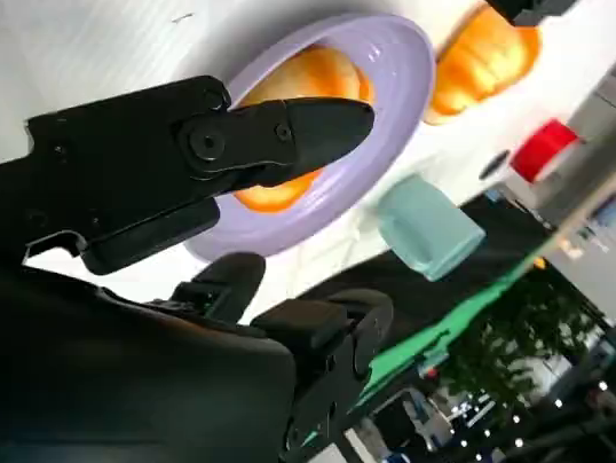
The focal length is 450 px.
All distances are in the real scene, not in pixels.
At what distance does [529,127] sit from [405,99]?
398 mm

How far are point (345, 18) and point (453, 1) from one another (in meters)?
0.129

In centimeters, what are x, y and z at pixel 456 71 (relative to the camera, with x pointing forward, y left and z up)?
(33.3, -10.9, 11.7)

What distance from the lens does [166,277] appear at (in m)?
0.334

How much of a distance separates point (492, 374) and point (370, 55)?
471.9 cm

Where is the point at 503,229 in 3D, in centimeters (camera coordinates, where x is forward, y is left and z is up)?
(106.8, -46.3, 0.4)

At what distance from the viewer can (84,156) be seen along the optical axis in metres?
0.069

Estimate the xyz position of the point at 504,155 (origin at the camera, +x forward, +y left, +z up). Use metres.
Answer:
(0.661, -0.287, 0.111)

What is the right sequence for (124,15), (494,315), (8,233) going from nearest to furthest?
1. (8,233)
2. (124,15)
3. (494,315)

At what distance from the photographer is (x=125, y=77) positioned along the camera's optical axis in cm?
19.6

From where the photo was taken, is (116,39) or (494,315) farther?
(494,315)

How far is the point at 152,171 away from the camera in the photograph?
76 millimetres

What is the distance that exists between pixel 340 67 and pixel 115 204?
0.188 metres

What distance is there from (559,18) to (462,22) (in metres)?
0.161

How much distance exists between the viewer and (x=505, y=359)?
4340 millimetres

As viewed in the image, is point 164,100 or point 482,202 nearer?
point 164,100

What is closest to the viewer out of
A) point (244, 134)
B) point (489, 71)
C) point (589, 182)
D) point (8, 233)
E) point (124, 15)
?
point (8, 233)

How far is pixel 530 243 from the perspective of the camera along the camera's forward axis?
1.055 metres

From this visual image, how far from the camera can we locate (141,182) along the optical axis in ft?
0.244

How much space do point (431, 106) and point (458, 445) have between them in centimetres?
507.9

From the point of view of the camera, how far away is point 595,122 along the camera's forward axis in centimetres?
192.1

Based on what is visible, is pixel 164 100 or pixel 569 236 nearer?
pixel 164 100

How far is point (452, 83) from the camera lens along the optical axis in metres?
0.337
